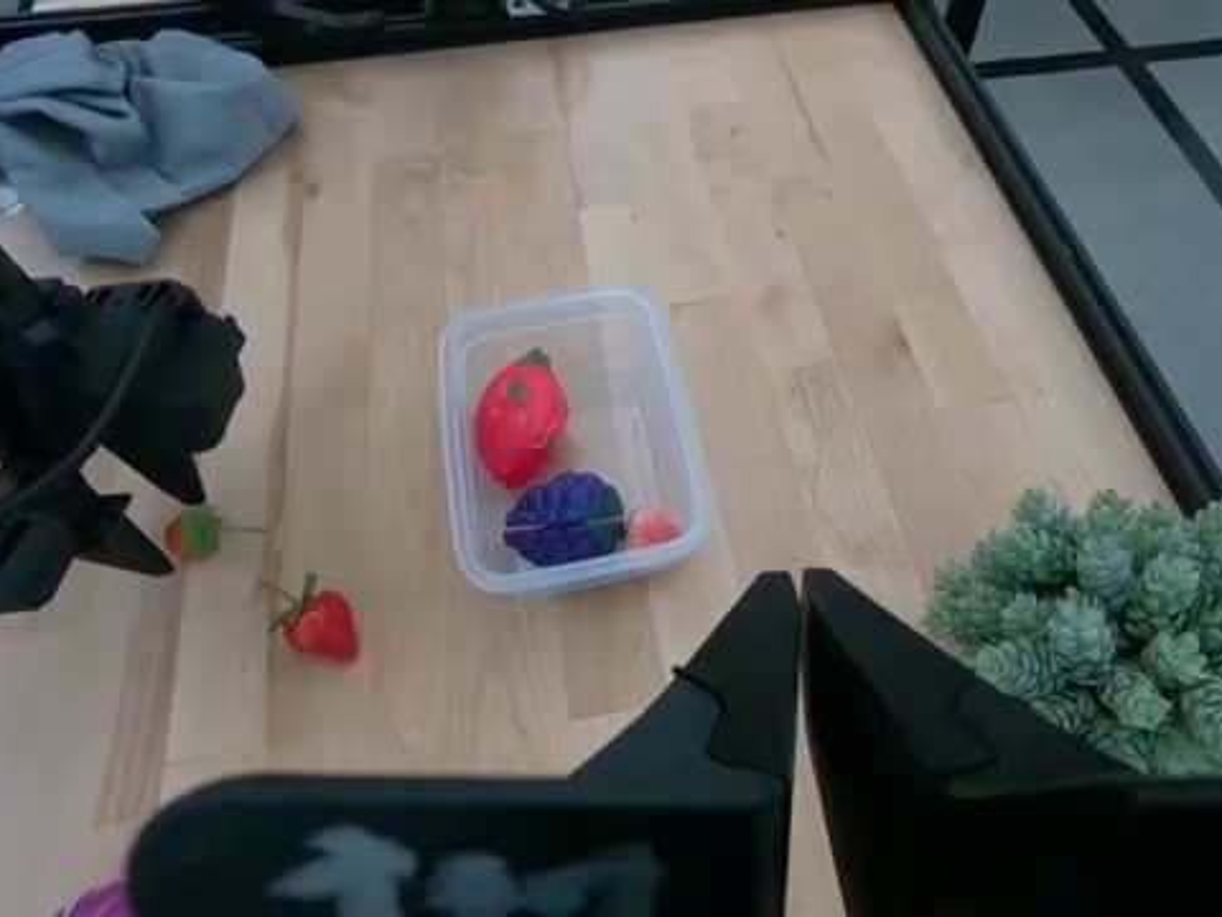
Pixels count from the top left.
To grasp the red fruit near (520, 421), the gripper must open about 5.4 centimetres.
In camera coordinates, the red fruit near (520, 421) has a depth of 42.7 centimetres.
